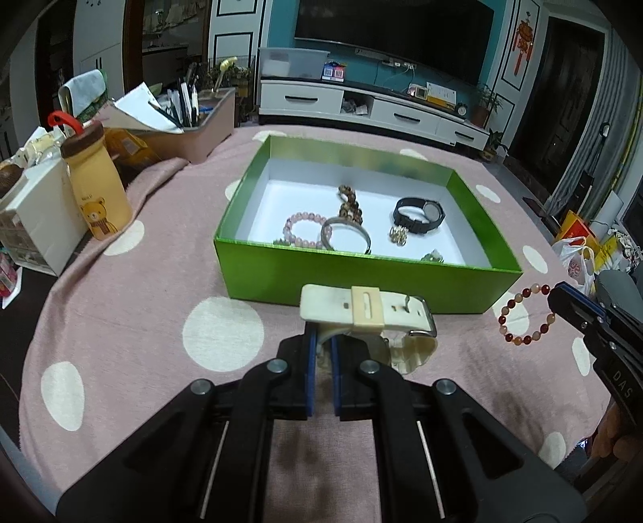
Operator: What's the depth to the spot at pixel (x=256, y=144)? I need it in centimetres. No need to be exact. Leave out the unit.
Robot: 43
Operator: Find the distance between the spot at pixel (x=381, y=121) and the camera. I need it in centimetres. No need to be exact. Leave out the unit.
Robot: 169
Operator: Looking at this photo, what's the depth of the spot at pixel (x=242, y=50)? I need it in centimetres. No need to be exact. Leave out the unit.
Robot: 138
